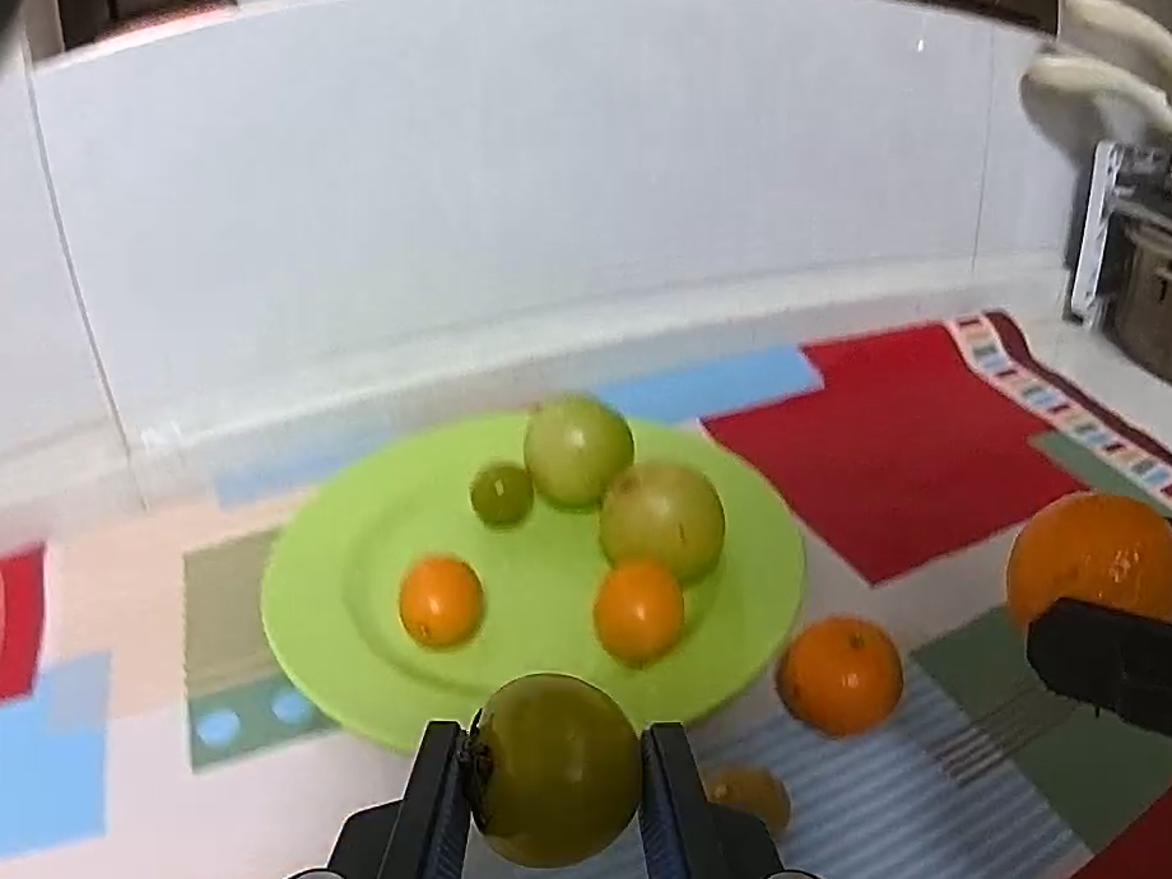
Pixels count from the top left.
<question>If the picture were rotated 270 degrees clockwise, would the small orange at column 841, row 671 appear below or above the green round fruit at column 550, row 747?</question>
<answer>Above</answer>
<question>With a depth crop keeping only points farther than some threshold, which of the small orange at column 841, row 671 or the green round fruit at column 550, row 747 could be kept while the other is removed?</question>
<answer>The small orange</answer>
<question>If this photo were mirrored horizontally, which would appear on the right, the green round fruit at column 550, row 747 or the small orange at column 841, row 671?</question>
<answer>The green round fruit</answer>
